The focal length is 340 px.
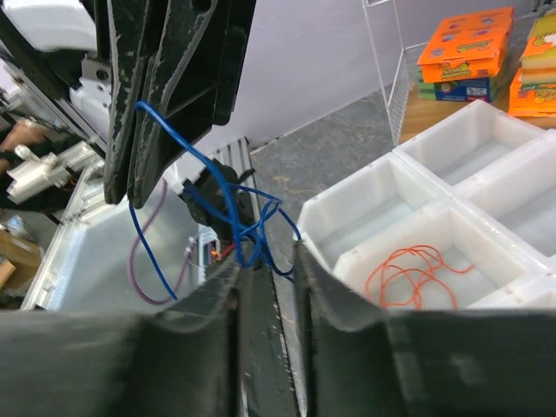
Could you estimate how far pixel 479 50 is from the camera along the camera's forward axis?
1.535 ft

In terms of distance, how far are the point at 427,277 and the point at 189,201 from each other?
341 millimetres

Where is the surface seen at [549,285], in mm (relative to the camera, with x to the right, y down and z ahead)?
(229, 64, 282)

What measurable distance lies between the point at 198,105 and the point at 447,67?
468mm

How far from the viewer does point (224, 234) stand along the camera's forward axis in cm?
57.8

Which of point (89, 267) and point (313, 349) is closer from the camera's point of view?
point (313, 349)

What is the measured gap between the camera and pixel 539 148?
14.70 inches

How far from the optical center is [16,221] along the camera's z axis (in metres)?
2.361

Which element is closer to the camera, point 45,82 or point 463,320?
point 463,320

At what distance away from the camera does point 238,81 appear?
0.171 metres

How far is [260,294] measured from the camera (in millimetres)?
497

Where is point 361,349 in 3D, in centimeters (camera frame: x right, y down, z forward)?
(1.2, 1.9, 4.6)

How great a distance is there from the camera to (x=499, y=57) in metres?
0.469

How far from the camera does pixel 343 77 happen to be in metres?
0.764

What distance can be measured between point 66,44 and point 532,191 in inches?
21.76

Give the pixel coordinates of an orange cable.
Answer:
(415, 274)

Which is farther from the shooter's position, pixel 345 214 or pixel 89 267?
pixel 89 267

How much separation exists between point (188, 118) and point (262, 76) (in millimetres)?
624
